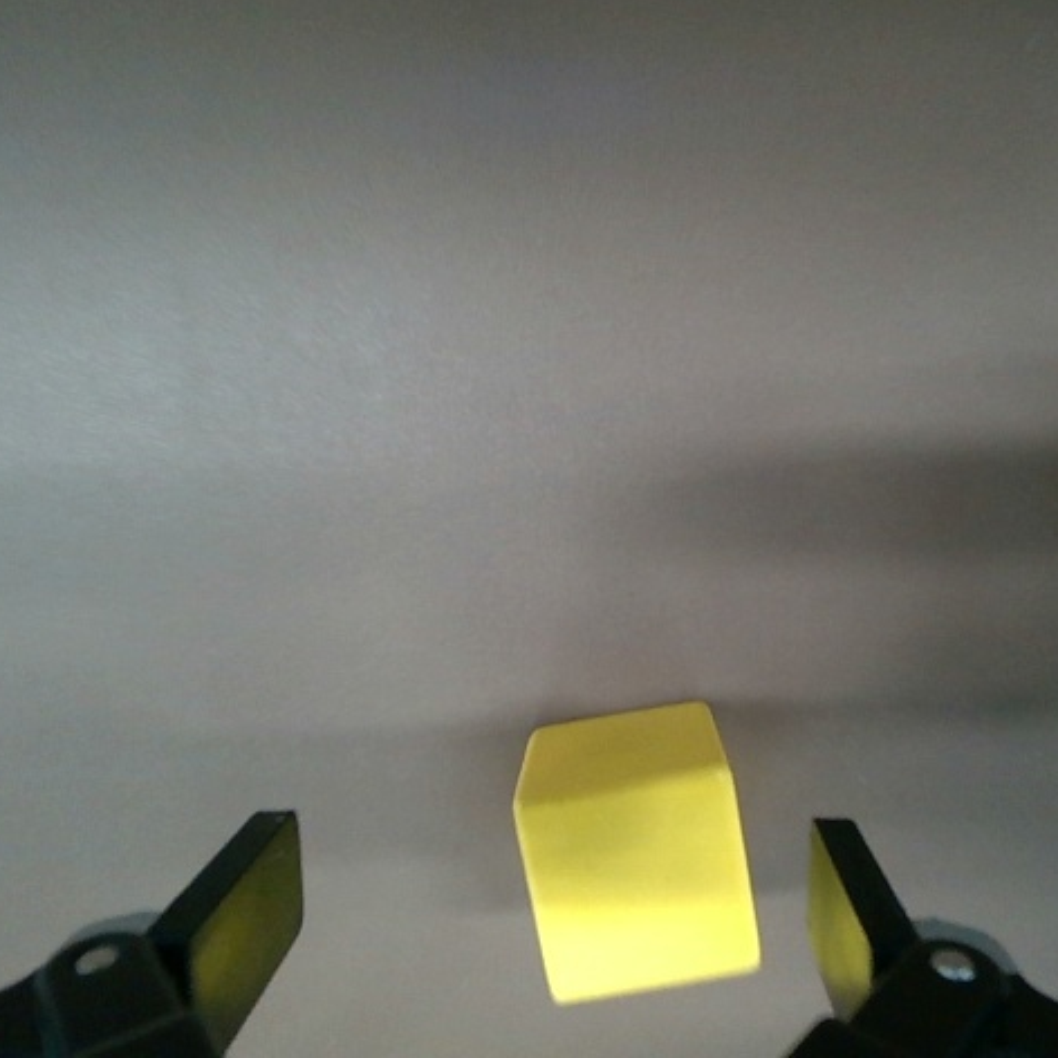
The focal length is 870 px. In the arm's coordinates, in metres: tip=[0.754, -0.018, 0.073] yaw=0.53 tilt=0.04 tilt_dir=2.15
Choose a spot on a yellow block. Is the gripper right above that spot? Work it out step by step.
Yellow block: at (637, 879)
Going straight down, the gripper lands at: (571, 772)
Gap right in the image ~ 0.015 m
Gap up in the image ~ -0.022 m
Image right, in the arm's axes = (cos(yaw), sin(yaw)) = (cos(0.53), sin(0.53)) = (0.863, 0.506)
Image up, in the arm's axes = (-sin(yaw), cos(yaw)) = (-0.506, 0.863)
Move = gap right * image right + gap up * image up = 0.015 * (0.863, 0.506) + (-0.022) * (-0.506, 0.863) = (0.024, -0.011) m
New position = tip + move = (0.754, -0.018) + (0.024, -0.011) = (0.778, -0.029) m
Length of the move = sqrt(0.024**2 + (-0.011)**2) = 0.026 m
Lined up (within 0.02 m)? 0.026 >= 0.02, so no
